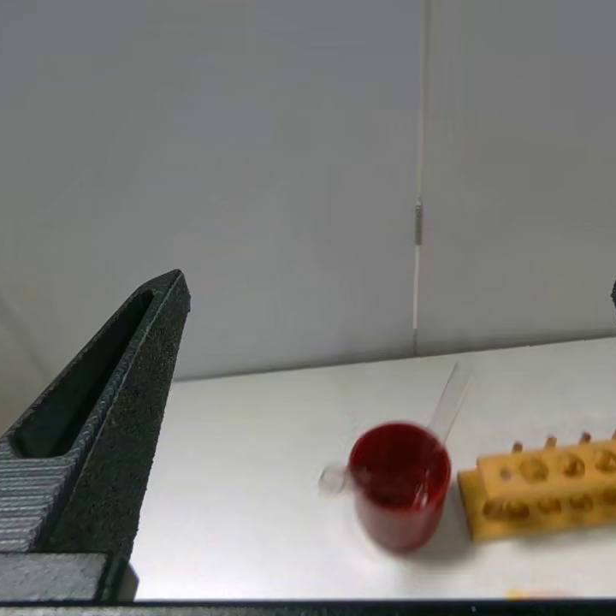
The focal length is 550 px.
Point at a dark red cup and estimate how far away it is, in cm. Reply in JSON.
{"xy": [397, 467], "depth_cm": 50.5}
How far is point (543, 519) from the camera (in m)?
0.485
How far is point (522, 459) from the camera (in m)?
0.443
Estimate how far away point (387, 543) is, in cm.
47.7
